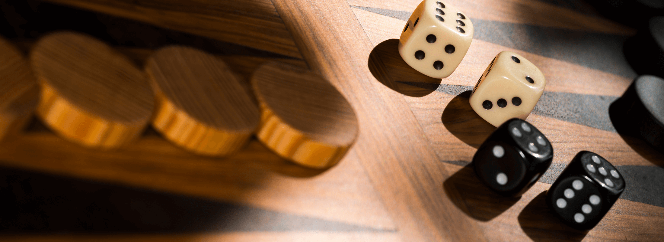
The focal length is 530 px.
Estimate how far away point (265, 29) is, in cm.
16.1
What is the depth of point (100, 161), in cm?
11.5
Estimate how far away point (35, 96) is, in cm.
10.9
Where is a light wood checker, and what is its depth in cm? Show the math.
Location: (90, 90)
Edges: (36, 44), (139, 133)
Span in pixels = √((139 − 36)² + (133 − 44)²) = 136 px
Actual span ≈ 2.9 cm
Distance from the camera = focal length × actual span / span in pixels = 530 × 2.9 / 136 = 11.3 cm
